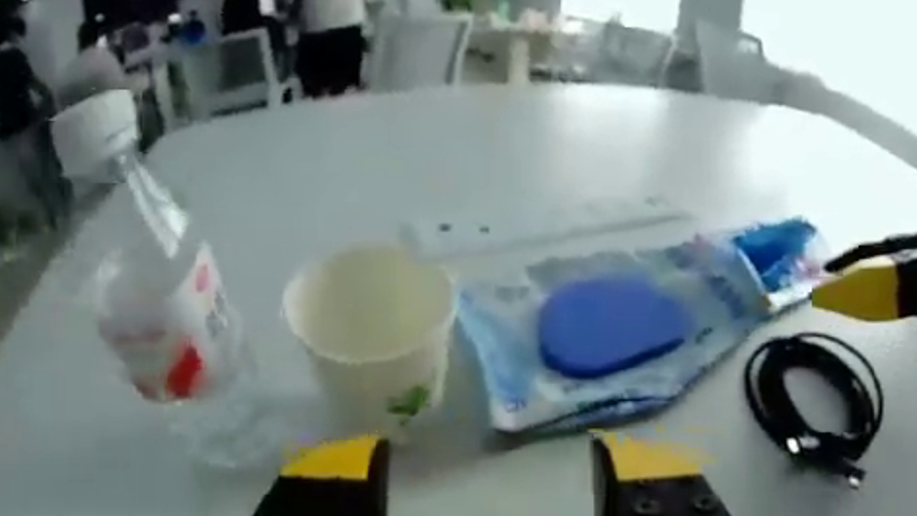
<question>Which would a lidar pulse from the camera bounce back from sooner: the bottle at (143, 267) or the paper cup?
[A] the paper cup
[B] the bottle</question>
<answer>[B] the bottle</answer>
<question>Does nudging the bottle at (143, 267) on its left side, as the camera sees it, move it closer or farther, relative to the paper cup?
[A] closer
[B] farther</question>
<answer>[A] closer</answer>
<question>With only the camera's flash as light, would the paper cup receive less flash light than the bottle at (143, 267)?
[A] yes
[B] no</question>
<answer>[A] yes</answer>
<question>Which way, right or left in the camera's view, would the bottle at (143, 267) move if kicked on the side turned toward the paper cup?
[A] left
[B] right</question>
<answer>[A] left</answer>
